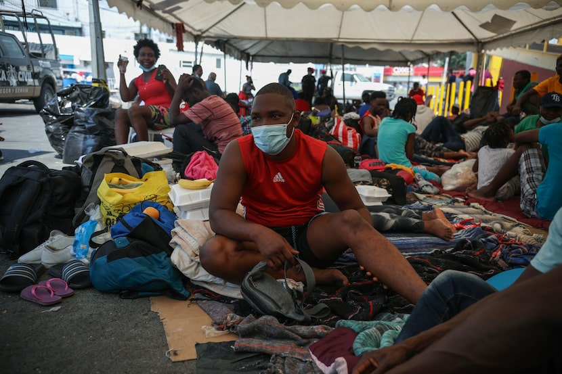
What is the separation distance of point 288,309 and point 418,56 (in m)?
15.8

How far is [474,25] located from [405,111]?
5934 mm

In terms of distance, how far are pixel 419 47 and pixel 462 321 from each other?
478 inches

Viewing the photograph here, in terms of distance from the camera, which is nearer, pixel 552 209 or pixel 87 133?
pixel 552 209

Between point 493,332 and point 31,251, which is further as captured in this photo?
point 31,251

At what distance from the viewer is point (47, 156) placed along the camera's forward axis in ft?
23.1

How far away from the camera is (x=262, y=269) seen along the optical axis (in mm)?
2373

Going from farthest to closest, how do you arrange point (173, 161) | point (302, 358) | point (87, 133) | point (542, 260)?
1. point (87, 133)
2. point (173, 161)
3. point (302, 358)
4. point (542, 260)

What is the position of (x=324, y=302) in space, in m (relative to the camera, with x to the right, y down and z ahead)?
(0.25, 0.68, 2.60)

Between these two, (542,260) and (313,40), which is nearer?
(542,260)

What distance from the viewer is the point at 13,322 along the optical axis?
7.78 ft

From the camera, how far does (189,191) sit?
355 centimetres

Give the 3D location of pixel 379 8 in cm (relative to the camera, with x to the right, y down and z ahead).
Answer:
(169, -306, 763)

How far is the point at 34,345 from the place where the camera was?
2.17 meters

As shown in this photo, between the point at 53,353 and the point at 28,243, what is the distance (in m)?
1.51

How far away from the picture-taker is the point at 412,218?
410 centimetres

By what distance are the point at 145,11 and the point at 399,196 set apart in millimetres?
5377

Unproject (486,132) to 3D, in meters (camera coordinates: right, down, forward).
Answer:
(2.60, -0.68, 5.63)

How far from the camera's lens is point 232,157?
8.66ft

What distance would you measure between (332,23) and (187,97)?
23.4 feet

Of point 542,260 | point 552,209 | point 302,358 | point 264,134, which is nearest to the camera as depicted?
point 542,260

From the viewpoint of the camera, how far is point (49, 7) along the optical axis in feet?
21.8

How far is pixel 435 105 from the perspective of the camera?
66.9ft
